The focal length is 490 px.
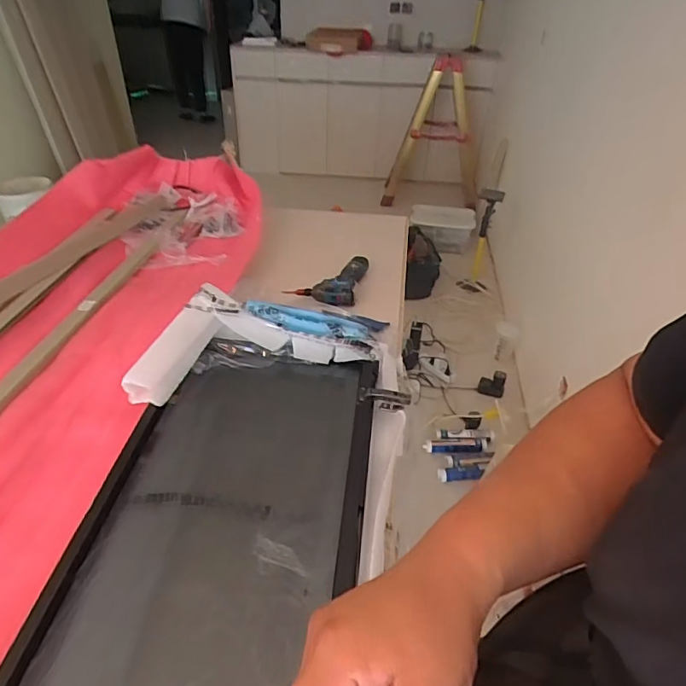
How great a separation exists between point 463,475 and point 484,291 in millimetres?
1352

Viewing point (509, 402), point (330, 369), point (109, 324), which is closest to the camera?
point (330, 369)

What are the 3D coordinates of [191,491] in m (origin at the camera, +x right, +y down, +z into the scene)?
(-0.243, 0.238, 0.792)

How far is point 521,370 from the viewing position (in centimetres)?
208.8

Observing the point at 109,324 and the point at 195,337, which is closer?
the point at 195,337

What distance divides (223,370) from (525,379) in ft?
4.859

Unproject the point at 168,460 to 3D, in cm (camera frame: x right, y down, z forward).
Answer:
(-29.6, 19.9, 83.7)

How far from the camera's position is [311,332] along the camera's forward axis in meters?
1.023

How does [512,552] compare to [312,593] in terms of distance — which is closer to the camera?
[512,552]

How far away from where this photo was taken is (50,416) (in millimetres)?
949

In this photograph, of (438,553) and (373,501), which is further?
(373,501)

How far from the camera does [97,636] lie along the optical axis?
608 millimetres

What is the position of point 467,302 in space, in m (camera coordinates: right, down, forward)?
(0.670, -0.219, 2.661)

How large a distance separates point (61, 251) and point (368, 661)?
1.528 m

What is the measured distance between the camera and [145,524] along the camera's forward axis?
0.735 meters

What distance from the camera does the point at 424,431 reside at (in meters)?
1.892

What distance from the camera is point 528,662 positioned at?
28.9 centimetres

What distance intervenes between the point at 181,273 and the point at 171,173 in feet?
2.776

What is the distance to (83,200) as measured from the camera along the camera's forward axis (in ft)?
6.122

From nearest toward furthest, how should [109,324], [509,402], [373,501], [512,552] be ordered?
[512,552], [373,501], [109,324], [509,402]

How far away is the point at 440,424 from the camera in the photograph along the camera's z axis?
191.9 cm

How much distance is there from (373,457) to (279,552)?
0.229m

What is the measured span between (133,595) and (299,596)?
0.216 metres
